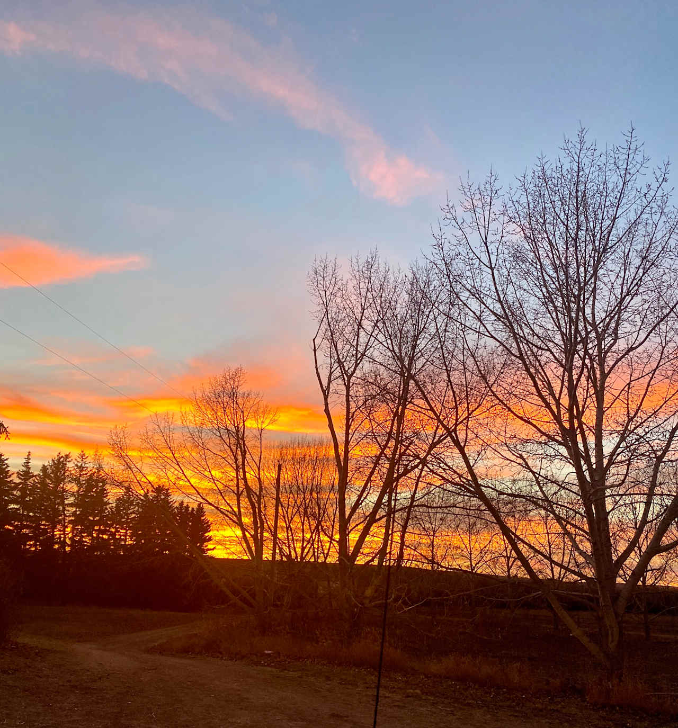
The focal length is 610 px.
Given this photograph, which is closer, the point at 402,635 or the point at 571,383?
the point at 571,383

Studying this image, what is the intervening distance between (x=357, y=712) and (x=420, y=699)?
207 cm

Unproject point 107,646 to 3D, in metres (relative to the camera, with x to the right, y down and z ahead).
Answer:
(-9.94, 12.17, 26.28)

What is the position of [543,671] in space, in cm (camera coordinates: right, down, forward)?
(657, 986, 1961)

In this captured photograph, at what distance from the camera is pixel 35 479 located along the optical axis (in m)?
52.8

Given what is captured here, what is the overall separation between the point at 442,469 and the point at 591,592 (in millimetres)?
3781

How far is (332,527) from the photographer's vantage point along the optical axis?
23.5 meters

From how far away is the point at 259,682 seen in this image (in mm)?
13422

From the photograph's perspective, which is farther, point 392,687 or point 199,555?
point 199,555

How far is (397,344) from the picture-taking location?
60.0 ft

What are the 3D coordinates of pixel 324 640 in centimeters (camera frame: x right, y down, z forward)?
(-46, 911, 2014)

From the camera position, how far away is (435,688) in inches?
526

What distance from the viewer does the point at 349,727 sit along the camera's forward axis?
30.7 ft

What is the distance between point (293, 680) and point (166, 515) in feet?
54.1

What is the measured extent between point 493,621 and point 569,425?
1159 inches

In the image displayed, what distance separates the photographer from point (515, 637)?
1310 inches

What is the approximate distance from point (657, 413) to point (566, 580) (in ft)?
12.1

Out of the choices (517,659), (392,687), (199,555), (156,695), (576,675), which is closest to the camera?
(156,695)

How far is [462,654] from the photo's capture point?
21.6 m

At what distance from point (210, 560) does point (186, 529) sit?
1504 centimetres

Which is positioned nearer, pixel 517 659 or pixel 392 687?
pixel 392 687

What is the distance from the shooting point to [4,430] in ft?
53.6

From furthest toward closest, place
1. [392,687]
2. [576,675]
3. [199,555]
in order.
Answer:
[199,555], [576,675], [392,687]
